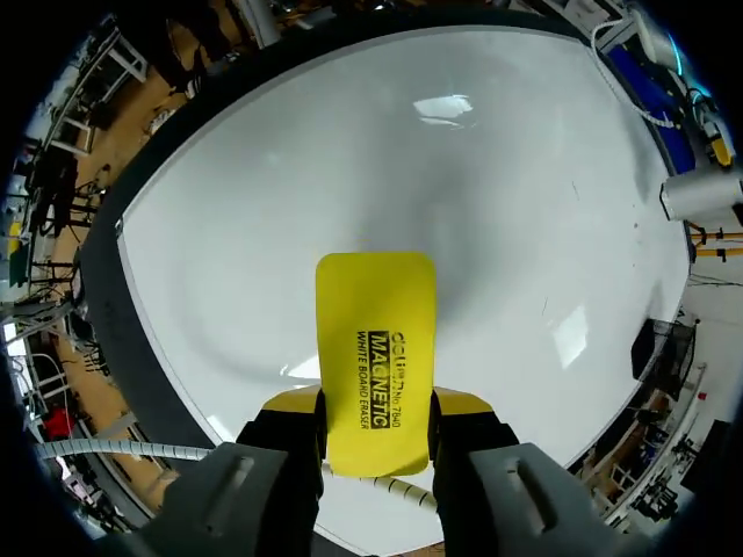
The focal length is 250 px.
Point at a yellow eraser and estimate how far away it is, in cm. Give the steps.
Location: (375, 296)
Edge pixels: (320, 364), (432, 364)
Apparent size = 432 - 320 = 112 px
True size ≈ 4.3 cm
Distance = focal length · true size / apparent size = 250 · 4.3 / 112 = 9.6 cm
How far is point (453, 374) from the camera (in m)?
0.175
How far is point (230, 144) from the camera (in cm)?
16.1
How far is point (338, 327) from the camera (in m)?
0.089
